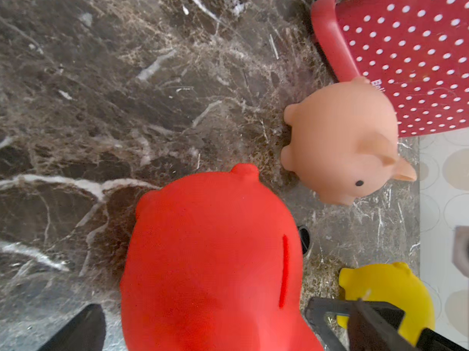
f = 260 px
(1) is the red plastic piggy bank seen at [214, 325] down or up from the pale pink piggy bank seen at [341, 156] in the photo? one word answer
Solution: down
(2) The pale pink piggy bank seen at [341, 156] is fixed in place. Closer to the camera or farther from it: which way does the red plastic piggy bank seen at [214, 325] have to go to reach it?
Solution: farther
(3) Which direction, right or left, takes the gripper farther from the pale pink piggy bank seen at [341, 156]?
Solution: left
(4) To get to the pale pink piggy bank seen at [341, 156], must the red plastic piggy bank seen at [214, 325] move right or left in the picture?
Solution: right
